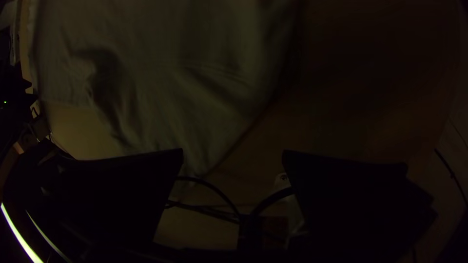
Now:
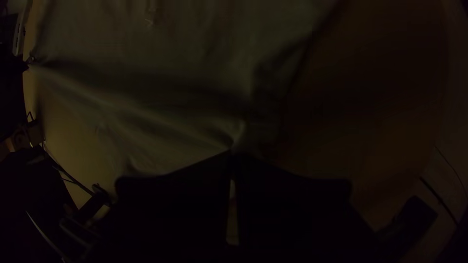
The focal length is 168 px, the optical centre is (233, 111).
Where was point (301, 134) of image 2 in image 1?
[315, 71]
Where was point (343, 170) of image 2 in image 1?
[366, 120]
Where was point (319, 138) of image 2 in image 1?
[337, 77]
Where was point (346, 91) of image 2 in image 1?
[360, 23]
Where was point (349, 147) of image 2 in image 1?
[371, 91]
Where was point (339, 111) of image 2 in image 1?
[356, 45]
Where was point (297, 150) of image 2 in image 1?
[312, 92]
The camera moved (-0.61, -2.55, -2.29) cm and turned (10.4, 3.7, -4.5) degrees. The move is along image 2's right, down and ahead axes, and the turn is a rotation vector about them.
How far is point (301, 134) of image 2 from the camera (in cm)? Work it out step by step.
In image 1: (315, 71)
Lens distortion: too large to triangulate
Depth ~ 14.4 cm
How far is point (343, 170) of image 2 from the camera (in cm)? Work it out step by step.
In image 1: (366, 120)
Lens distortion: too large to triangulate
Depth ~ 15.0 cm
